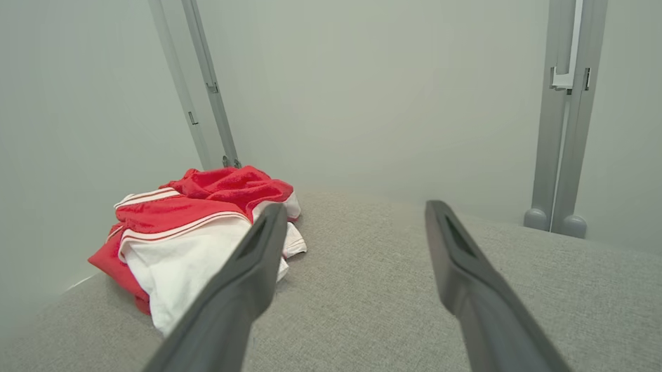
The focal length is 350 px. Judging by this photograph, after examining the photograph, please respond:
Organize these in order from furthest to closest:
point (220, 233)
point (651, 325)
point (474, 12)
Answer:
point (474, 12) → point (220, 233) → point (651, 325)

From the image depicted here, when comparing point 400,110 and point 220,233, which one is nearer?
point 220,233

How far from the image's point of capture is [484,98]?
0.64 meters

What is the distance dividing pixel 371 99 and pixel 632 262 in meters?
0.59

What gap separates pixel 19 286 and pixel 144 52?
1.894 feet

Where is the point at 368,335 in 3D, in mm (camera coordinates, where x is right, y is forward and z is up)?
(31, 276, -120)

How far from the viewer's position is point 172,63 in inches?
34.34

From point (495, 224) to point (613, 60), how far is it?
1.082ft

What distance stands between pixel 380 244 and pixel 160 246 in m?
0.23

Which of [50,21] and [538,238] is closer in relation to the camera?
[538,238]

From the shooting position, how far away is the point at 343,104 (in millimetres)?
858

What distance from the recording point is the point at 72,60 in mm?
725

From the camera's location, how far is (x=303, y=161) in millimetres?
1038

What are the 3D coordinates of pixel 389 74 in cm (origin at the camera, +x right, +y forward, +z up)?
(12.8, 74.3, 24.0)

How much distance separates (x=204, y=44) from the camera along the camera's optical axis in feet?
3.61

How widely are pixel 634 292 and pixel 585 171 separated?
0.36 meters

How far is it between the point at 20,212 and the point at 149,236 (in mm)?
573

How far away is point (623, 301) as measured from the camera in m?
0.27

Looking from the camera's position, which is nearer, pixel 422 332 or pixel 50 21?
pixel 422 332

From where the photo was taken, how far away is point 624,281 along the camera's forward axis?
289 millimetres

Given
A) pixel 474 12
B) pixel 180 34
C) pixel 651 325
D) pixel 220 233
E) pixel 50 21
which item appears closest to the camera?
pixel 651 325

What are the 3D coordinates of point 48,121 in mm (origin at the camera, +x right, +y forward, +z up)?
(-582, 716, 132)

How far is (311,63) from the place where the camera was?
87.6 cm
